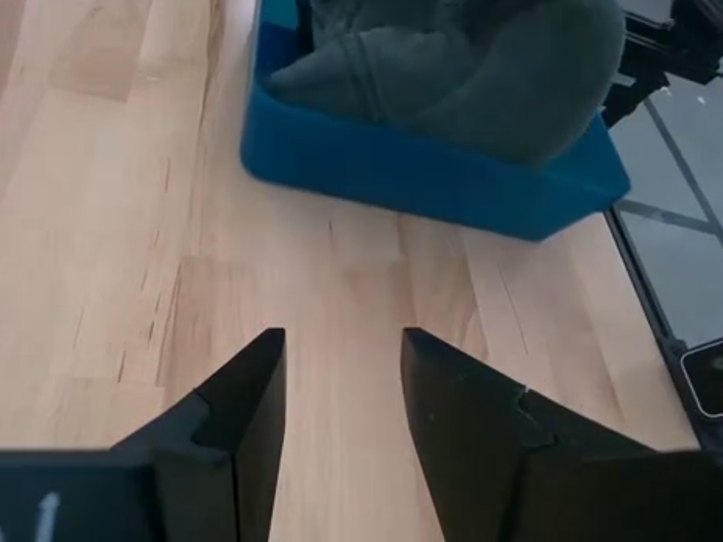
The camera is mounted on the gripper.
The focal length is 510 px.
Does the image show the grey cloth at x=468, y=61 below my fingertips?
no
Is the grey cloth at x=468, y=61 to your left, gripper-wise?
no
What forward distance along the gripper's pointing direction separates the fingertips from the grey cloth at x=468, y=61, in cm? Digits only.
20.5
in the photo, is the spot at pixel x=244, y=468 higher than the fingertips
no
